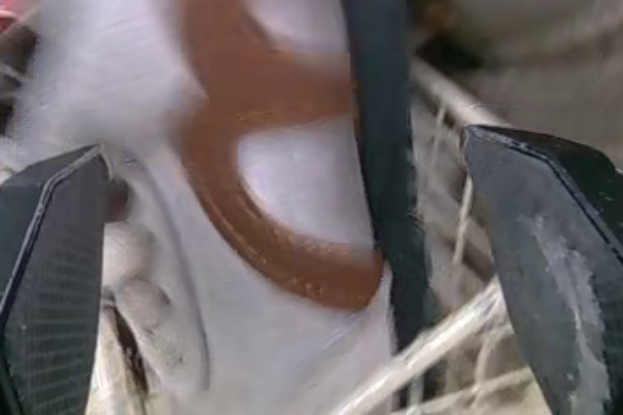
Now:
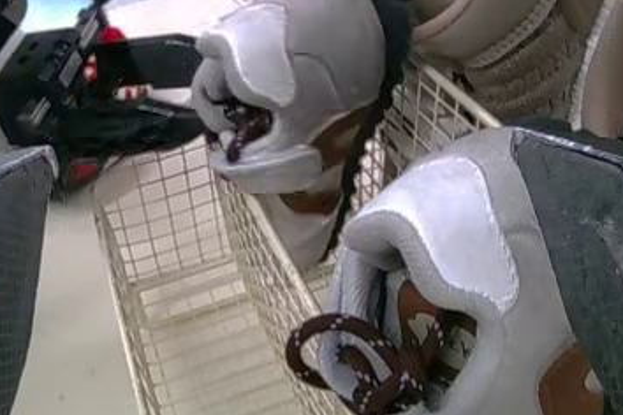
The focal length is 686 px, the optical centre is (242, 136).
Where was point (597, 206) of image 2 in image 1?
on the gripper
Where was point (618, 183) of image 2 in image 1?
on the gripper
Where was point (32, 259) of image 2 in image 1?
on the gripper
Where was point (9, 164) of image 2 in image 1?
on the gripper
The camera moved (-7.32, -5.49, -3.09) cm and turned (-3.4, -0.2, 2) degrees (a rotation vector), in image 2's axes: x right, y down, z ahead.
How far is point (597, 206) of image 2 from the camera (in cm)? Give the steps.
Match in image 1: it moves with the camera, so can't triangulate
Depth: about 8.2 cm
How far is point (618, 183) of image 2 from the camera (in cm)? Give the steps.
Match in image 1: it moves with the camera, so can't triangulate
Depth: about 7.8 cm
